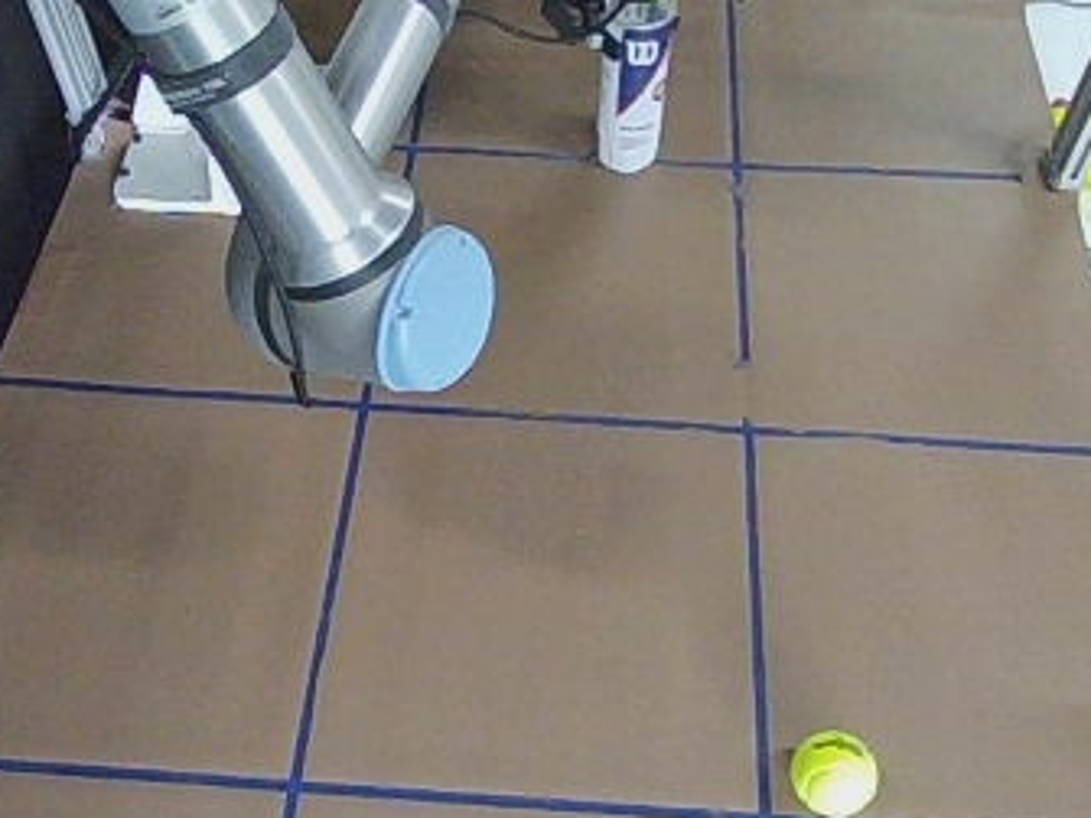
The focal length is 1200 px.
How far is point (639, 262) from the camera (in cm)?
137.4
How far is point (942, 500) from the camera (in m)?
1.190
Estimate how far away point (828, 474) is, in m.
1.214
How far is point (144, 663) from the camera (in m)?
1.090
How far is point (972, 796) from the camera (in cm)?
102.2
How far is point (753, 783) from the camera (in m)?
1.027
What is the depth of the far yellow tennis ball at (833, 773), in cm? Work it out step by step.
Endpoints: (803, 743), (863, 803)
Actual size ≈ 6.8 cm
Size in the image = √((863 - 803)² + (803 - 743)²) = 85 px
Distance from the camera = focal length · actual size / size in the image = 1200 · 6.8 / 85 = 96.0 cm
